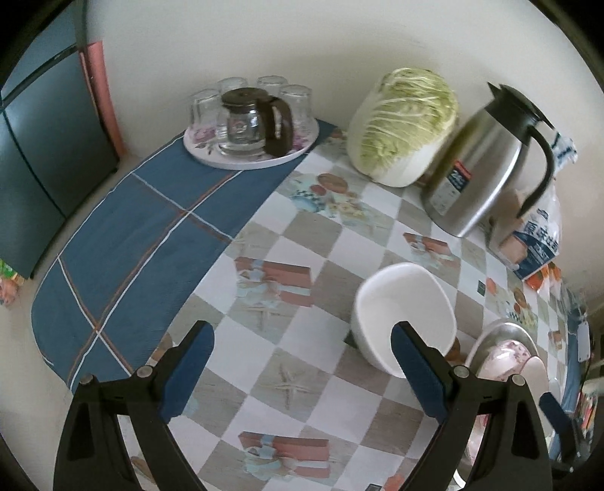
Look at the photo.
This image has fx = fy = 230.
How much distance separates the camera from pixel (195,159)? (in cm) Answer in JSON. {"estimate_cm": 36.2}
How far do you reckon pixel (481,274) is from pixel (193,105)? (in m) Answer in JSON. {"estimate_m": 0.597}
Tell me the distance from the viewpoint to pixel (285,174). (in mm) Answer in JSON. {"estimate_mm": 357}
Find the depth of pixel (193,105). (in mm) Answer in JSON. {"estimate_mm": 327}
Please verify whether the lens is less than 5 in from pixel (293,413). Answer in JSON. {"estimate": false}
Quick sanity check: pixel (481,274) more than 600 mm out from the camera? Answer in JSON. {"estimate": false}
